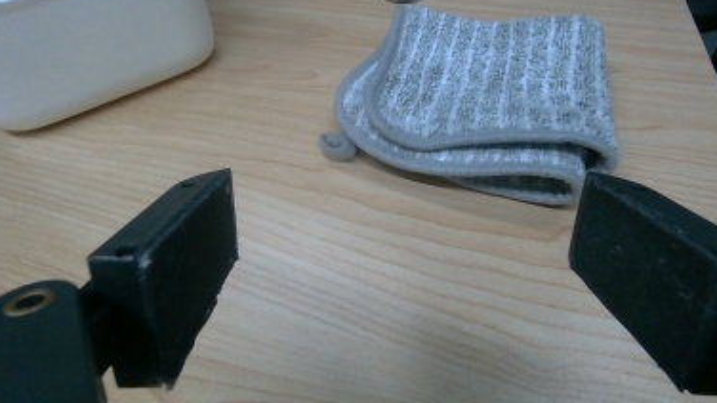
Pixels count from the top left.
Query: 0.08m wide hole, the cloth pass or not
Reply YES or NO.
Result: NO
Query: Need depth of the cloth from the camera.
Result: 0.242m
